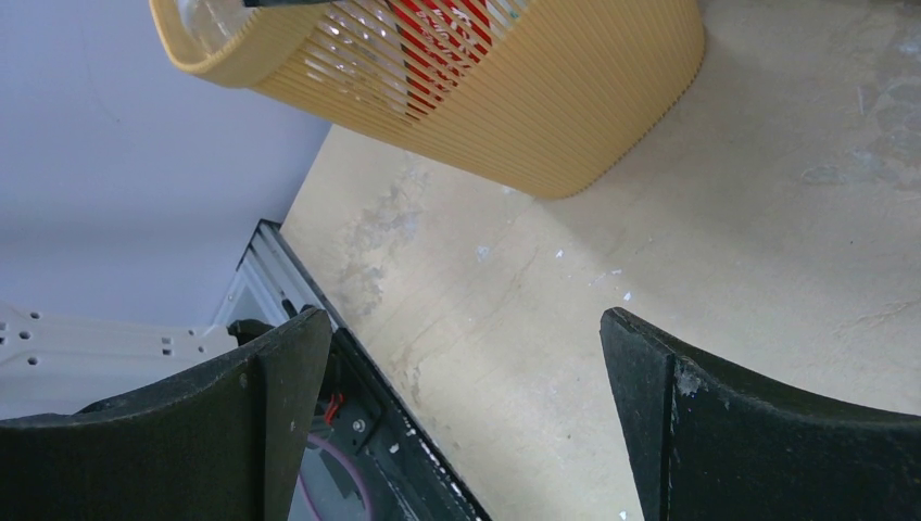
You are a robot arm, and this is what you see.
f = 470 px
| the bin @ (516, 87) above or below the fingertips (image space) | above |
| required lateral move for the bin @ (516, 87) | right |
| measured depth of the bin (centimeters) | 26.0 |
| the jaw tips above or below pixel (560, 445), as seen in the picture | above |
